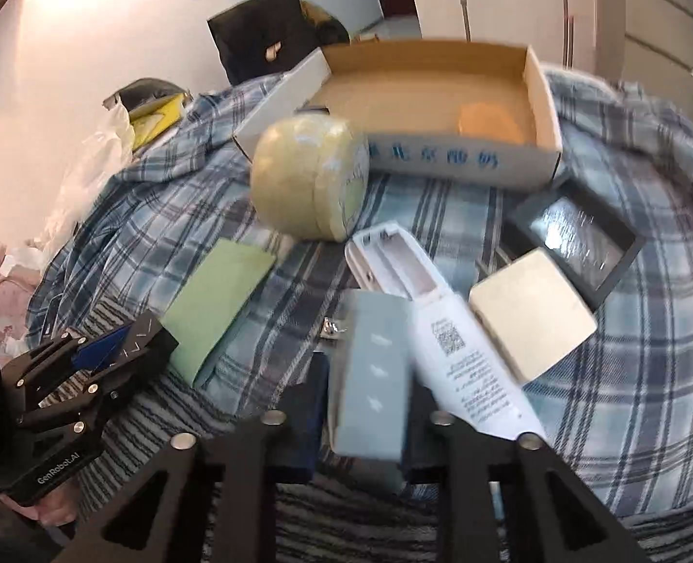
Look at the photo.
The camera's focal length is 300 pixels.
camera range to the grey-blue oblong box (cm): 8.7
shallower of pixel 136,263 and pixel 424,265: pixel 424,265
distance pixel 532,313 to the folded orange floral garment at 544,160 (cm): Not in frame.
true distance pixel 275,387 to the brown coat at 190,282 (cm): Not in the image.
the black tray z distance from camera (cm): 13.6
